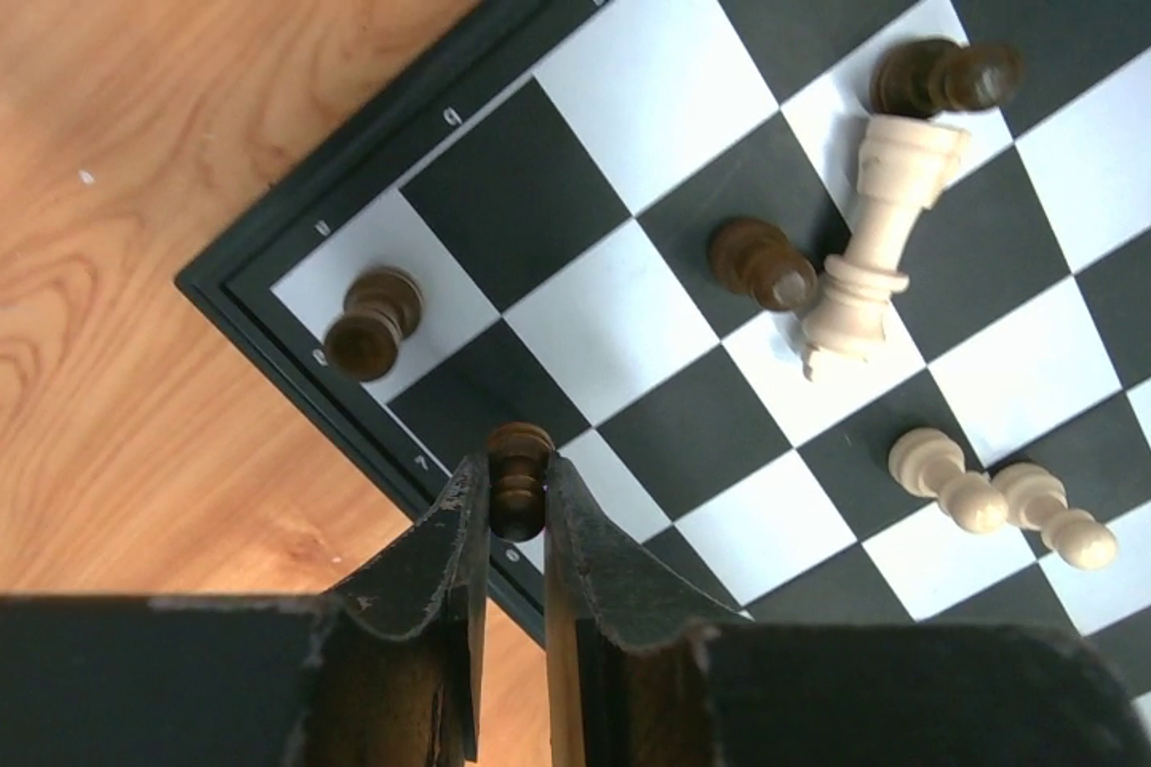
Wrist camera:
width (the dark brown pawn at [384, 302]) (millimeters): 12
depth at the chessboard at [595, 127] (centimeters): 13.9
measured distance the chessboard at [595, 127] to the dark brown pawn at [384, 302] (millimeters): 55
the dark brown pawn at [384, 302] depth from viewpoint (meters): 0.137
